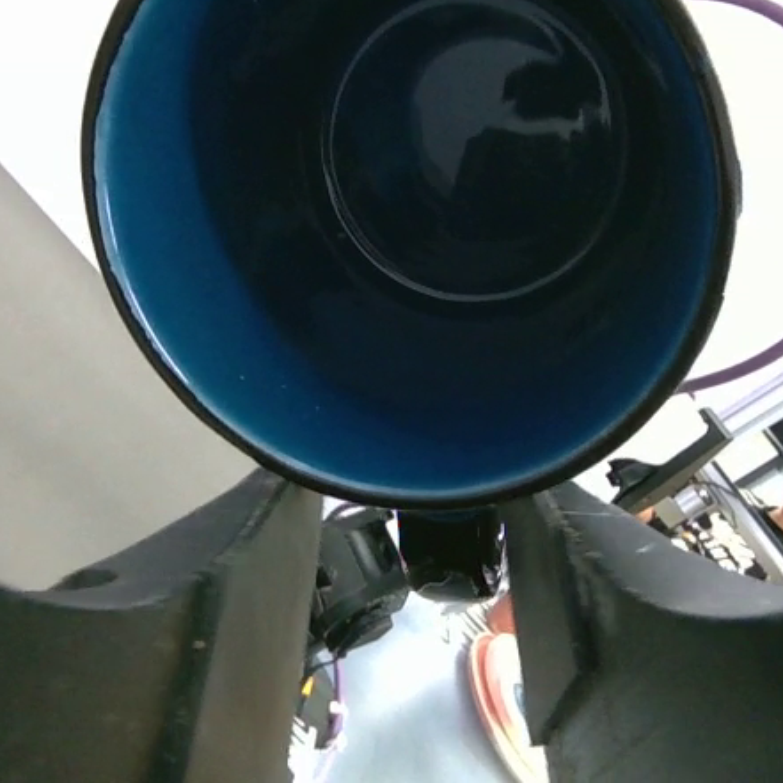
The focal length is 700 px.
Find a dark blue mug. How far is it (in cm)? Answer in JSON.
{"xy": [412, 180], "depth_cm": 15.4}
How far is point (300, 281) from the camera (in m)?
0.137
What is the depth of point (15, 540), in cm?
43.4
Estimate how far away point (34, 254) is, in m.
0.639
